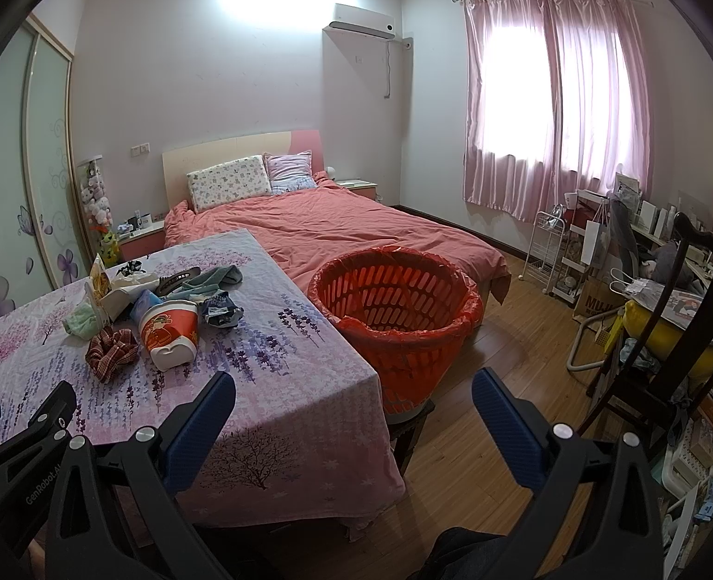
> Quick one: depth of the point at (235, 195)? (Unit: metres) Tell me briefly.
I'd estimate 2.02 m.
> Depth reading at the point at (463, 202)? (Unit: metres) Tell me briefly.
2.69 m or so.
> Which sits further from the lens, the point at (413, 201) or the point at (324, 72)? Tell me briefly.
I think the point at (413, 201).
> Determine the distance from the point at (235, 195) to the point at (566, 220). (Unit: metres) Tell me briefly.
About 2.46 m, straight-line.
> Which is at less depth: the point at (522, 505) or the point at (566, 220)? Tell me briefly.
The point at (522, 505) is the nearer one.
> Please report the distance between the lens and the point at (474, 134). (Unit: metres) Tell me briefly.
I'd say 2.24 m.
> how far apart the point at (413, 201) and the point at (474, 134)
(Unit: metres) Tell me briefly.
Straight line: 1.19 m.
